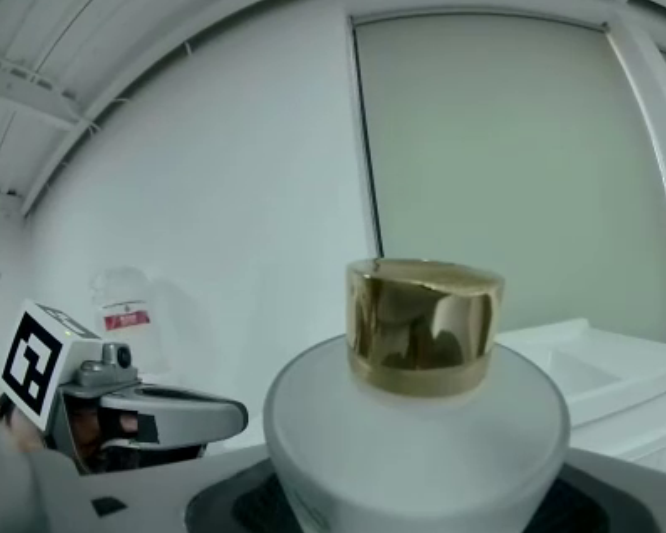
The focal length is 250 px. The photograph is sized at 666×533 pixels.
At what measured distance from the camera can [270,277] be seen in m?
0.996

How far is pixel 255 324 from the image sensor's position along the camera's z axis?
3.298 ft

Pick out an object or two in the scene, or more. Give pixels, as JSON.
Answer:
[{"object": "squat frosted-white bottle", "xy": [420, 445]}]

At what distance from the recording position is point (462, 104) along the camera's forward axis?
3.243 feet

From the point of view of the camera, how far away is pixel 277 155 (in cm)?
104.1

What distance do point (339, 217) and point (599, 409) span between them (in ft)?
2.995

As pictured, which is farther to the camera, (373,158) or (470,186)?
(373,158)

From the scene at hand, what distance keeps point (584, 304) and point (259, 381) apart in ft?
4.629

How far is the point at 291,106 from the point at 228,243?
0.614m

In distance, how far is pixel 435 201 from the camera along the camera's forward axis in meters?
0.974

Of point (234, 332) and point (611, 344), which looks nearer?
point (611, 344)

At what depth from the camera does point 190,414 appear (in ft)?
0.534

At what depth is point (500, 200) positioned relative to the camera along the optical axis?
2.909ft

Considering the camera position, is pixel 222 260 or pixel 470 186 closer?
pixel 470 186

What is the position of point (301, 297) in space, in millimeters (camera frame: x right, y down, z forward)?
(-117, 110, 946)

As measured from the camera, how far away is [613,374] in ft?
0.960

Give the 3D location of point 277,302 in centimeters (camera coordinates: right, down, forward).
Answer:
(-21.0, 13.1, 97.7)

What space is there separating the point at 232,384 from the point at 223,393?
7.3 cm
